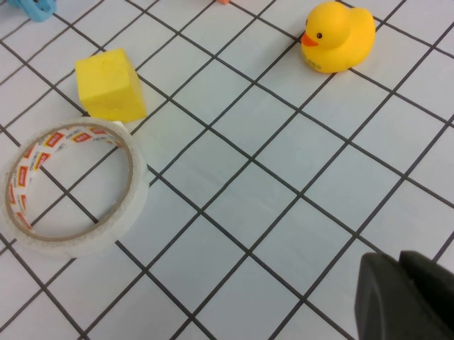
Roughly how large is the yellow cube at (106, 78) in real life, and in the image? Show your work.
Actual span ≈ 4.5 cm
Edges: (100, 53), (117, 120)
Apparent span = sqrt((117 - 100)^2 + (120 - 53)^2) = 69 px
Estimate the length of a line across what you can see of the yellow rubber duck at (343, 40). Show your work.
Actual span ≈ 4.8 cm
Edges: (304, 31), (371, 47)
Apparent span = sqrt((371 - 304)^2 + (47 - 31)^2) = 69 px
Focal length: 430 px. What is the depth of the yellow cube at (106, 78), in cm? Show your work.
Distance = focal length * actual span / apparent span = 430 * 4.5 / 69 = 28.0 cm
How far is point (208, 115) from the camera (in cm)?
29.4
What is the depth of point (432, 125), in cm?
26.8
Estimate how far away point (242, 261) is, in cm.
24.5
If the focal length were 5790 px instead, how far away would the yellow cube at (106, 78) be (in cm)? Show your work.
Distance = focal length * actual span / apparent span = 5790 * 4.5 / 69 = 377.6 cm
